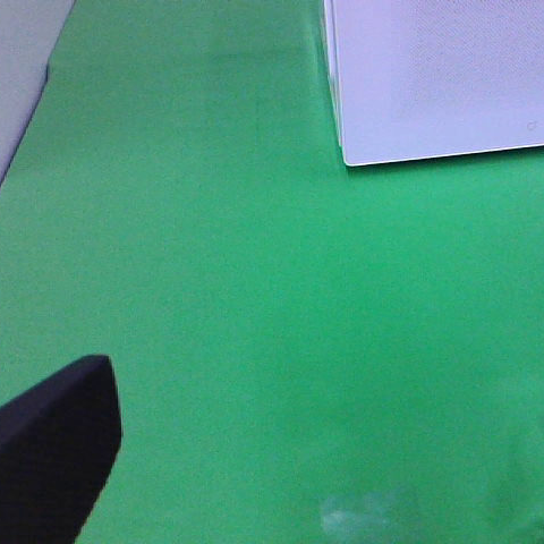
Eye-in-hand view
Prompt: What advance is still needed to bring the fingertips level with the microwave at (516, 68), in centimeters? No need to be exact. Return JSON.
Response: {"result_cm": 41}

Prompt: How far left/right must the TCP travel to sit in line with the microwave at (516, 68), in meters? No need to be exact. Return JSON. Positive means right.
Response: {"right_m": 0.16}

